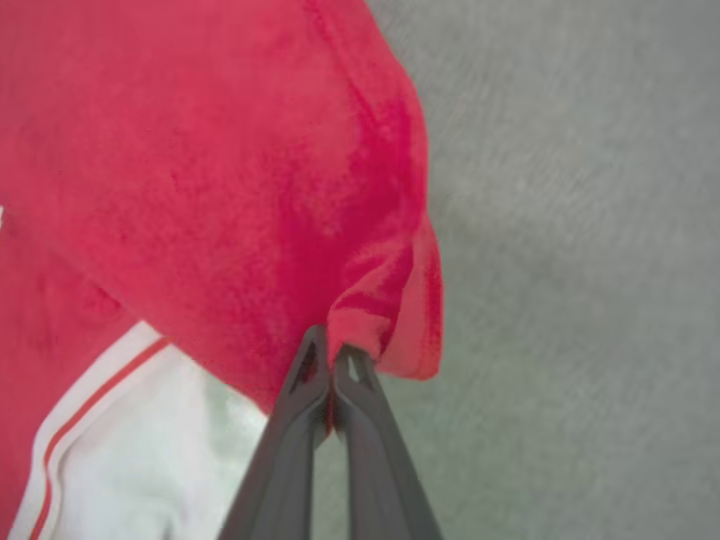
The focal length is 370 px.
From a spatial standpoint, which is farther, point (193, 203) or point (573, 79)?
point (573, 79)

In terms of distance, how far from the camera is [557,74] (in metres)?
0.173

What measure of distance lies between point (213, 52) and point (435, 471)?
0.197 metres

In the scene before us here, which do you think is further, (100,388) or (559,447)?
(559,447)

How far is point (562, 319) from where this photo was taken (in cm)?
17.0

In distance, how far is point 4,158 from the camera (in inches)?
4.88

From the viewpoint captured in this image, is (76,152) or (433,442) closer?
(76,152)

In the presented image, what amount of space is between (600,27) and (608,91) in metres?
0.032

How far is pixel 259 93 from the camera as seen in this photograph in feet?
0.461

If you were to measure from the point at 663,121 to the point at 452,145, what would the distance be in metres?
0.105

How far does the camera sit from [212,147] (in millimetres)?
137

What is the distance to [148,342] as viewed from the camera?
0.454 ft

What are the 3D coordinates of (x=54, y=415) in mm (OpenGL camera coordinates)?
(-123, -59, -134)

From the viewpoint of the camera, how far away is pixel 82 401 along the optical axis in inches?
5.33

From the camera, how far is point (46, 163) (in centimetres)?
12.7

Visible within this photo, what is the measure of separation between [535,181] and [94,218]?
0.593 feet

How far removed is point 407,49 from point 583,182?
97mm

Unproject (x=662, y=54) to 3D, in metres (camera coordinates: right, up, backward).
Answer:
(0.145, 0.103, -0.184)

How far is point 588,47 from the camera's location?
0.580 feet

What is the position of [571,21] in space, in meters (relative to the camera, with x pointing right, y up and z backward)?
(0.098, 0.115, -0.177)

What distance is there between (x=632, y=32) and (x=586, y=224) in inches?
3.86
